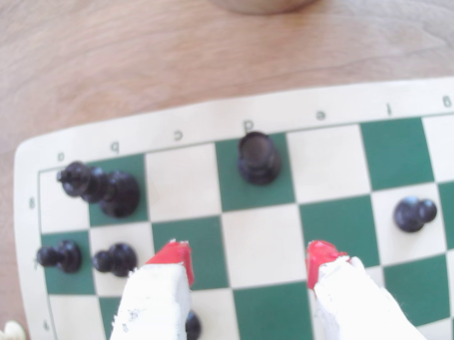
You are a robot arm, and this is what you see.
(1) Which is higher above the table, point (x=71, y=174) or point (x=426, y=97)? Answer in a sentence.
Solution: Point (x=71, y=174) is higher.
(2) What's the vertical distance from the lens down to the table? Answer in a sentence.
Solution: The camera is at 0.197 m.
